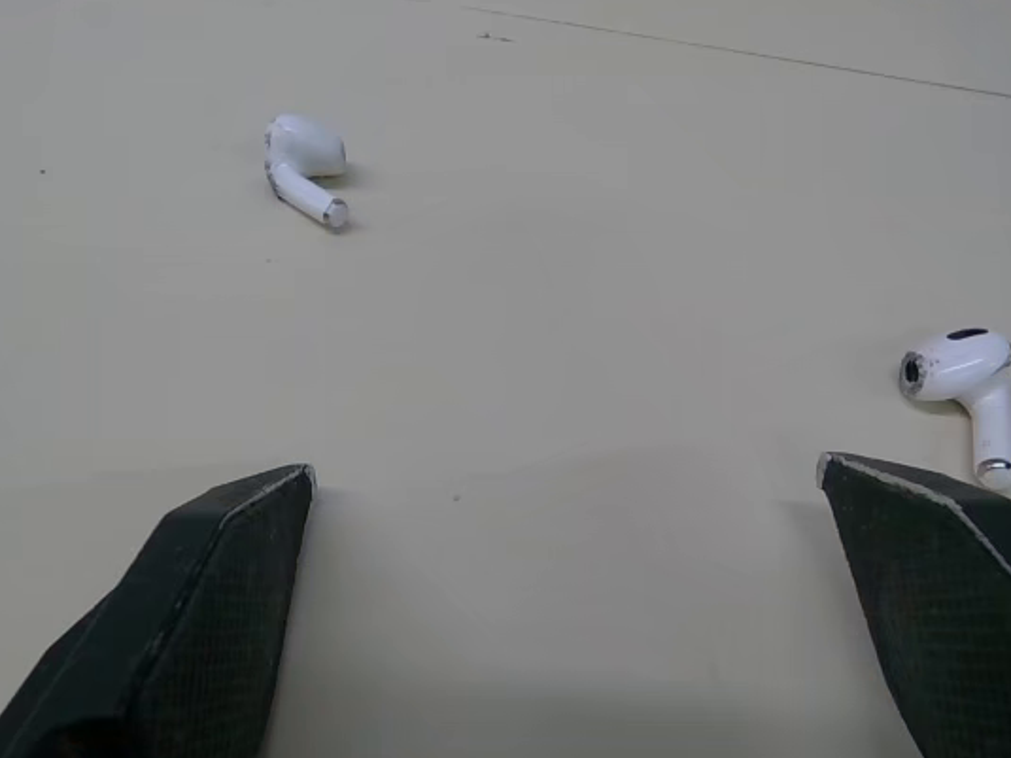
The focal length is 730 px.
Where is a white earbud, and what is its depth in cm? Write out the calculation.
Position in the image: (307, 152)
Edge pixels: (267, 172), (342, 172)
Size in the image = 342 - 267 = 75 px
Real size ≈ 1.5 cm
Depth = focal length · real size / size in the image = 730 · 1.5 / 75 = 14.6 cm
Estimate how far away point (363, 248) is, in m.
0.14
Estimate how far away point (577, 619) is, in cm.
9.7
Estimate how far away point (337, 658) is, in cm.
9.1
